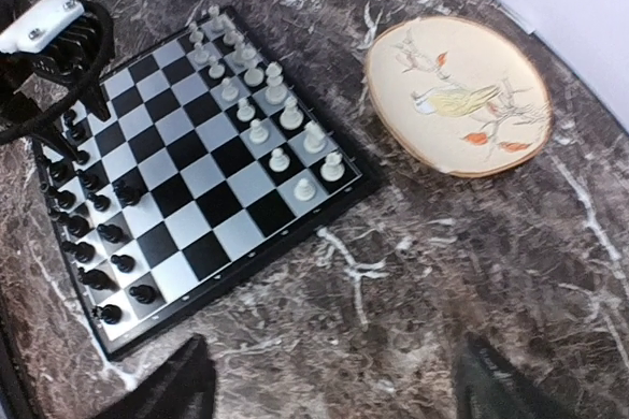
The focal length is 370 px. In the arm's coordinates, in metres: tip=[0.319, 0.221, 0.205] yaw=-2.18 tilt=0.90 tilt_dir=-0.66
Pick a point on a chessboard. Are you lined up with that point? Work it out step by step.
Chessboard: pixel (216, 165)
Going straight down, the gripper lands at: (323, 344)
Error right in the picture ≈ -0.095 m
Error up in the picture ≈ 0.146 m
Picture right, in the arm's axes = (cos(yaw), sin(yaw)) = (cos(-2.18), sin(-2.18)) = (-0.572, -0.820)
Picture up, in the arm's axes = (-sin(yaw), cos(yaw)) = (0.820, -0.572)
Move = error right × picture right + error up × picture up = -0.095 × (-0.572, -0.820) + 0.146 × (0.820, -0.572) = (0.174, -0.006) m
Target = tip + move = (0.319, 0.221) + (0.174, -0.006) = (0.493, 0.215) m
Distance to move = √(0.174² + (-0.006)²) = 0.174 m
Lined up (within 0.02 m)? 0.174 ≥ 0.02, so no
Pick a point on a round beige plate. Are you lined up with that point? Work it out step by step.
Round beige plate: pixel (457, 94)
Going straight down, the gripper lands at: (323, 344)
Error right in the picture ≈ 0.135 m
Error up in the picture ≈ 0.232 m
Picture right, in the arm's axes = (cos(yaw), sin(yaw)) = (cos(-2.18), sin(-2.18)) = (-0.572, -0.820)
Picture up, in the arm's axes = (-sin(yaw), cos(yaw)) = (0.820, -0.572)
Move = error right × picture right + error up × picture up = 0.135 × (-0.572, -0.820) + 0.232 × (0.820, -0.572) = (0.113, -0.243) m
Target = tip + move = (0.319, 0.221) + (0.113, -0.243) = (0.432, -0.022) m
Distance to move = √(0.113² + (-0.243)²) = 0.268 m
Lined up (within 0.02 m)? 0.268 ≥ 0.02, so no
